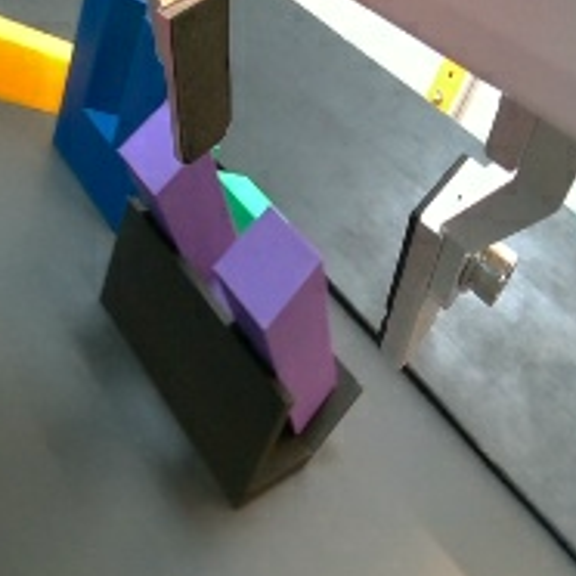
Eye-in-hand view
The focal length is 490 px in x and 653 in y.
[request] In terms of depth, which comes first from the camera: point x=224, y=168 or point x=13, y=531?
[reply] Point x=13, y=531
[request] What distance separates point x=438, y=60 from point x=122, y=339 (centimeters)?
[reply] 49.5 centimetres
[request] Please report the distance between the lens and point x=44, y=574. Answer in centimeters.
[reply] 14.8 centimetres
[request] Which one's nearer, point x=122, y=339 or point x=419, y=122?
[reply] Point x=122, y=339
[request] Estimate depth: point x=438, y=60. Answer in centimeters.
[reply] 60.1 centimetres
[request] What's the distance from my viewpoint to point x=332, y=66 (centimeters)?
[reply] 55.7 centimetres
[request] Point x=419, y=122 and point x=44, y=574: distance (centimeters)?
[reply] 46.8 centimetres
